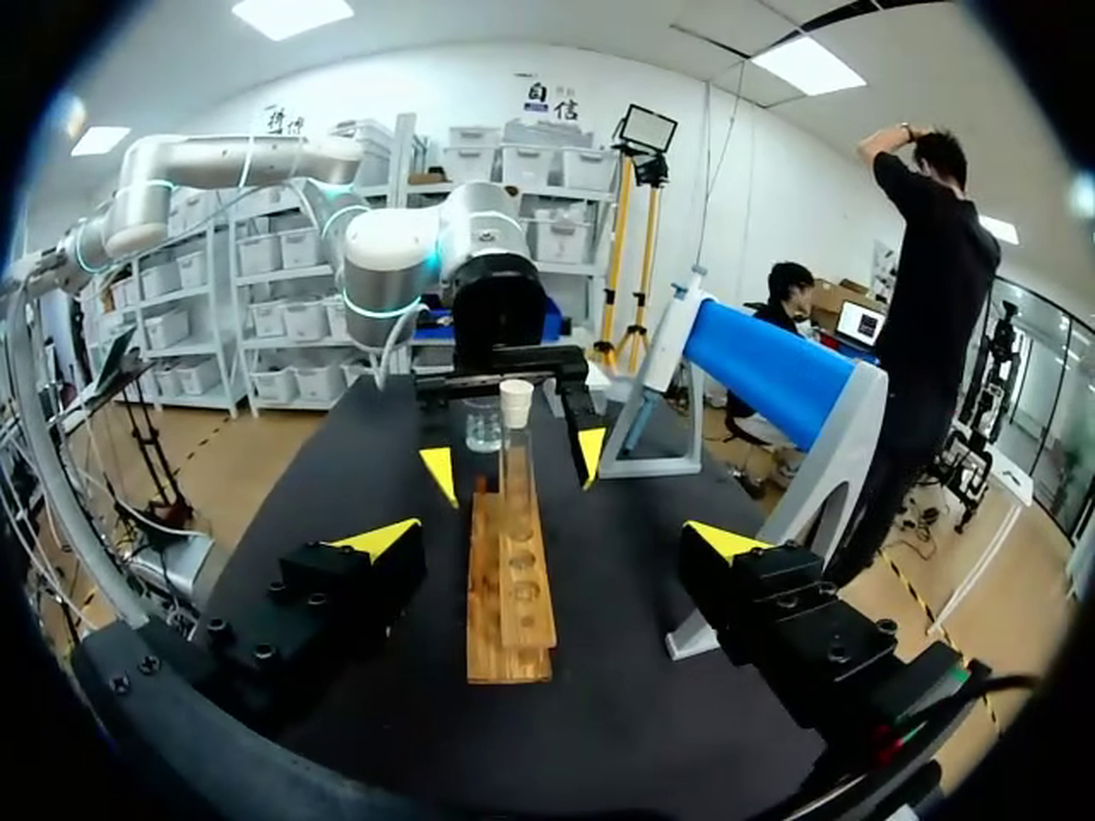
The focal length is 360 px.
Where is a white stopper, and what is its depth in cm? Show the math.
Location: (515, 392)
Edges: (516, 380), (516, 426)
Apparent size = 426 - 380 = 46 px
Actual size ~ 3.0 cm
Depth = focal length * actual size / apparent size = 360 * 3.0 / 46 = 23.5 cm
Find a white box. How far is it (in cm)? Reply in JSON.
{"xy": [298, 243], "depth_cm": 155.1}
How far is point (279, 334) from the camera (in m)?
1.771
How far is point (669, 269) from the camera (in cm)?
242.9
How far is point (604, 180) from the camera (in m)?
1.653
